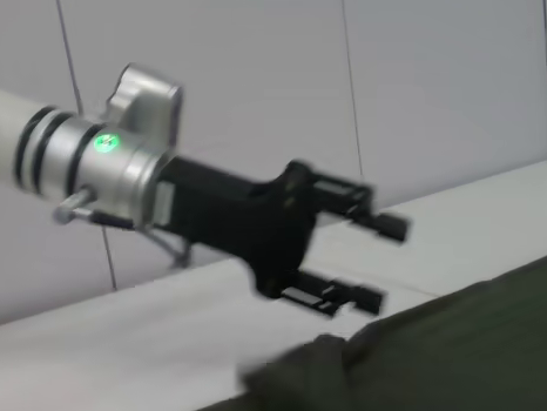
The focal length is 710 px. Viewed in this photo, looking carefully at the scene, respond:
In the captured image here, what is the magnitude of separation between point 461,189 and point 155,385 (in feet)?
2.220

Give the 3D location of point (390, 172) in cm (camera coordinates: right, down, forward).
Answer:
(17.2, -4.9, 104.4)

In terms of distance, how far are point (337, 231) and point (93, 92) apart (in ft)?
1.174

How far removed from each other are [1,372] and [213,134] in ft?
1.270

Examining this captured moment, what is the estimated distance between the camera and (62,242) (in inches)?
31.76

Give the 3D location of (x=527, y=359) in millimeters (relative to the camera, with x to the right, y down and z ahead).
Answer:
(177, 107, 501)

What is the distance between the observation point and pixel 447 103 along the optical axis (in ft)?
3.538

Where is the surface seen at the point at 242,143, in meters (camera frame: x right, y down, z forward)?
(-0.040, -0.079, 0.910)

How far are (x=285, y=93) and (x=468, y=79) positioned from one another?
0.328m

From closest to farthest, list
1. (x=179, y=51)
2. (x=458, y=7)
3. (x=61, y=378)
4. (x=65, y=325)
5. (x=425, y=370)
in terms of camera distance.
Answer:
(x=425, y=370) → (x=61, y=378) → (x=65, y=325) → (x=179, y=51) → (x=458, y=7)

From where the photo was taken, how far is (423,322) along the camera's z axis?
592 millimetres

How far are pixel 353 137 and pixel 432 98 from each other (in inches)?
6.05

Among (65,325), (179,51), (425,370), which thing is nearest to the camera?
(425,370)

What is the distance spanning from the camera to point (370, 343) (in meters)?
0.558

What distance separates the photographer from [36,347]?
2.211 feet

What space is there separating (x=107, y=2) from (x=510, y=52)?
2.115ft

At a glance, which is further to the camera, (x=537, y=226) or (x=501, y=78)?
(x=501, y=78)

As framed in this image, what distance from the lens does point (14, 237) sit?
77.9cm

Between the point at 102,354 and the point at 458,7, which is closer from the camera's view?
the point at 102,354

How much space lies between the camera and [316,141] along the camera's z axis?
969mm

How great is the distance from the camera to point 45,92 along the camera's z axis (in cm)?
77.5

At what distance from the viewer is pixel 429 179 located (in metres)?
1.084

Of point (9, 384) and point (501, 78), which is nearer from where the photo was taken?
point (9, 384)
